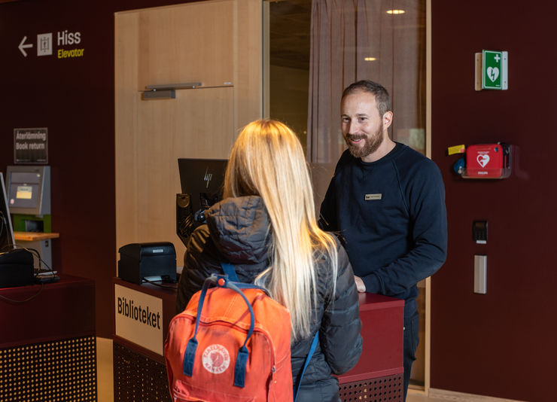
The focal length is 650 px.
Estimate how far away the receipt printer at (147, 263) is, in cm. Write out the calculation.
Opposite edges: (117, 263), (176, 263)
True span ≈ 25.6 cm
Span in the image = 176 − 117 = 59 px
Depth = focal length × true span ÷ span in the image = 650 × 25.6 ÷ 59 = 282.0 cm
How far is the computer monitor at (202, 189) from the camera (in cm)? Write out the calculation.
Opposite edges: (194, 158), (194, 214)
True span ≈ 24.9 cm
Span in the image = 214 − 158 = 56 px
Depth = focal length × true span ÷ span in the image = 650 × 24.9 ÷ 56 = 289.0 cm
